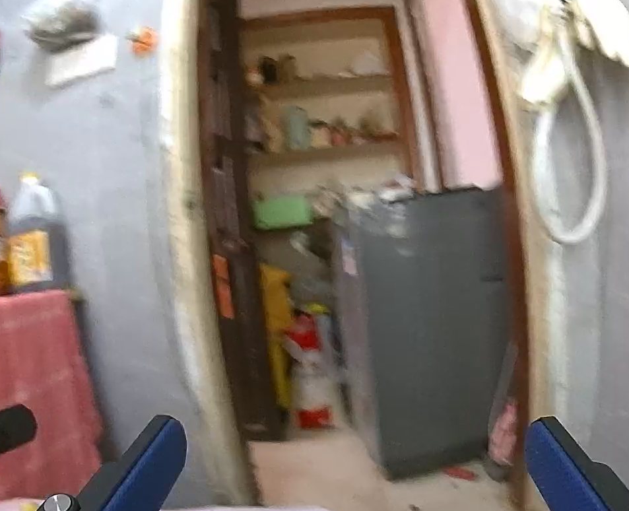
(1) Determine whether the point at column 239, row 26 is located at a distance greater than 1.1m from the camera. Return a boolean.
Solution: true
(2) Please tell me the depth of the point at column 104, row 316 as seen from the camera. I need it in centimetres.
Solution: Around 72.8cm.
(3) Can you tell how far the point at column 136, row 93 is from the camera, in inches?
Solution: Close to 28.9in.
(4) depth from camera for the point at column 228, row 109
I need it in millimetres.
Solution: Depth: 1565mm.
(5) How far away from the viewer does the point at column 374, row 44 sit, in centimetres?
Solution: It's 208.3cm away.
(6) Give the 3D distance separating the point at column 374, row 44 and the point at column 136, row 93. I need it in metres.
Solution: Around 1.747m, point to point.
